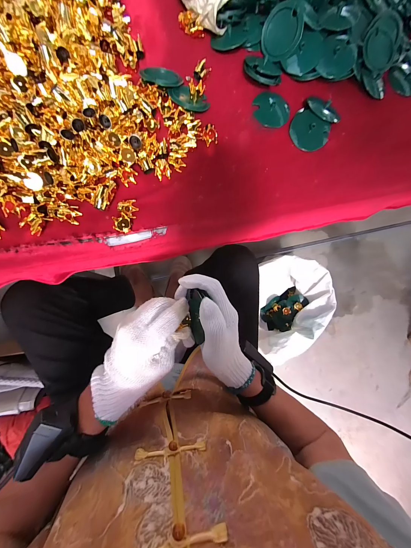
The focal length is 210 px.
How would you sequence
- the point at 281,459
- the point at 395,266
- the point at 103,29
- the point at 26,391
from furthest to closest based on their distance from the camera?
the point at 395,266 → the point at 26,391 → the point at 103,29 → the point at 281,459

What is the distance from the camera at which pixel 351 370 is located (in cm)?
116.3

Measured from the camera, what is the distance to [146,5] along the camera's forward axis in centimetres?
42.0

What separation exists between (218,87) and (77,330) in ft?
1.911

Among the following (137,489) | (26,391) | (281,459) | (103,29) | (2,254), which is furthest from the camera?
(26,391)

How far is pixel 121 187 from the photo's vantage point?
359mm

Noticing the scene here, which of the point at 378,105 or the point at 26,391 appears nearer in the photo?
the point at 378,105

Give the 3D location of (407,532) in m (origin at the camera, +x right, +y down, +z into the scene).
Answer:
(0.181, 0.231, 0.190)

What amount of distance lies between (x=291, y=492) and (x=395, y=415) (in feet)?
4.670

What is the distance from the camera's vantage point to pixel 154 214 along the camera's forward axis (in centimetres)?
37.1

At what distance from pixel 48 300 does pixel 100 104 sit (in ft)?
1.240

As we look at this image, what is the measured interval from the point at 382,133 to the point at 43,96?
64.8 cm

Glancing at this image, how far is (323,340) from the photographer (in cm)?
114.0

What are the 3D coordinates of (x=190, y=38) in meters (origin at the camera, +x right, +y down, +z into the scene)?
(-0.030, -0.467, 0.417)

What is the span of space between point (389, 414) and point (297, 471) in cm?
136.4

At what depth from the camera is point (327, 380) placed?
3.649 ft

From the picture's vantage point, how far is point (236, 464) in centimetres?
22.1

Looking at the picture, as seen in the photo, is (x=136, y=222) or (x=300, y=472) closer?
(x=300, y=472)

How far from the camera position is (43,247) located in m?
0.331

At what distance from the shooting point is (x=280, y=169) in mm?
403

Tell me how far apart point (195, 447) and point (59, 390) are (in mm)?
335

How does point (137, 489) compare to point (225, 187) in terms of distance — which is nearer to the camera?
point (137, 489)

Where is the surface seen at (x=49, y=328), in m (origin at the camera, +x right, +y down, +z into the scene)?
(-0.322, 0.111, 0.436)
